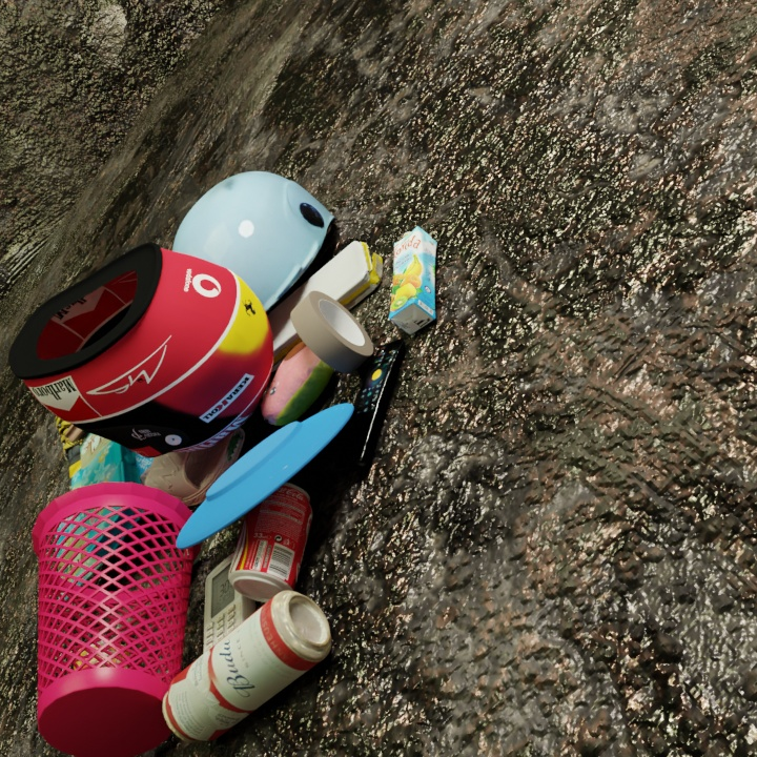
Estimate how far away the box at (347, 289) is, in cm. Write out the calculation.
Edge pixels: (273, 345), (382, 258)
Real size ≈ 16.9 cm
Size in pixels = √((382 − 273)² + (345 − 258)²) = 139 px
Focal length ≈ 960 px
Depth = focal length × real size / size in pixels = 960 × 16.9 / 139 = 116.7 cm
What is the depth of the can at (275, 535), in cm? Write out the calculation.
Edge pixels: (288, 482), (257, 601)
Real size ≈ 11.8 cm
Size in pixels = √((288 − 257)² + (601 − 482)²) = 123 px
Depth = focal length × real size / size in pixels = 960 × 11.8 / 123 = 92.1 cm
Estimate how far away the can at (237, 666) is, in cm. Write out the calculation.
Edge pixels: (169, 727), (322, 609)
Real size ≈ 17.0 cm
Size in pixels = √((322 − 169)² + (727 − 609)²) = 193 px
Depth = focal length × real size / size in pixels = 960 × 17.0 / 193 = 84.6 cm
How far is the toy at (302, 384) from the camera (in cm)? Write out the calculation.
Edge pixels: (318, 356), (266, 420)
Real size ≈ 9.1 cm
Size in pixels = √((318 − 266)² + (420 − 356)²) = 82 px
Depth = focal length × real size / size in pixels = 960 × 9.1 / 82 = 106.5 cm
